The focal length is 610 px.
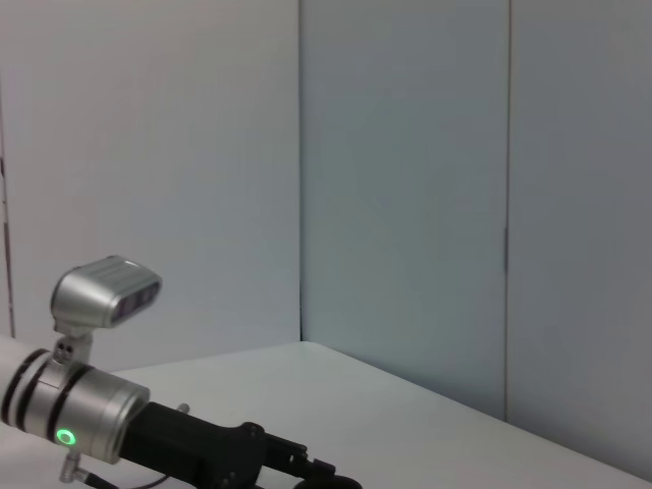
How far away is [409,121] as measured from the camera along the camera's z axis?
0.756 meters

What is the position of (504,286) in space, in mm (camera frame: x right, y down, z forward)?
(183, 43, 657)

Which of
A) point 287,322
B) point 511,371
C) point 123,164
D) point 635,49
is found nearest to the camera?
point 635,49

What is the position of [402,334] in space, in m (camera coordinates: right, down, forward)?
(0.090, 0.114, 0.791)

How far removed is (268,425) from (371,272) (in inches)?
10.96

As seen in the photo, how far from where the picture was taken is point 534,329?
2.064 feet

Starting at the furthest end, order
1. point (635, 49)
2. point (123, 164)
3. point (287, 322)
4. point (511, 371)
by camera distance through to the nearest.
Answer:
1. point (287, 322)
2. point (123, 164)
3. point (511, 371)
4. point (635, 49)

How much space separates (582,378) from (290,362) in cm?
40.1

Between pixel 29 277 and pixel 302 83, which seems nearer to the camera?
pixel 29 277

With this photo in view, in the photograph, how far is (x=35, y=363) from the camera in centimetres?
39.6

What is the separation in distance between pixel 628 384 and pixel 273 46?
646mm

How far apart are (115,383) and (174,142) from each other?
1.625 feet

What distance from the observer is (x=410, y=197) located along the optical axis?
2.507 ft

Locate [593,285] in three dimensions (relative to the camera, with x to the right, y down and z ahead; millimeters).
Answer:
(240, 37, 572)

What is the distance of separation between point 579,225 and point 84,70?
60.2cm

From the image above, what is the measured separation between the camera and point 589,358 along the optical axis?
1.902 ft

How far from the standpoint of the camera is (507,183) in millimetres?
645

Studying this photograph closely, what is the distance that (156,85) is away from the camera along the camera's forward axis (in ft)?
2.679

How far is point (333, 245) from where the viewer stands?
0.899 metres

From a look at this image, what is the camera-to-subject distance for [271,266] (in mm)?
936

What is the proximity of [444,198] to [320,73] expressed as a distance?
301mm

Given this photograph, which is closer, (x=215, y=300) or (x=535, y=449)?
(x=535, y=449)

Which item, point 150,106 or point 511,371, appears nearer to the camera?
point 511,371
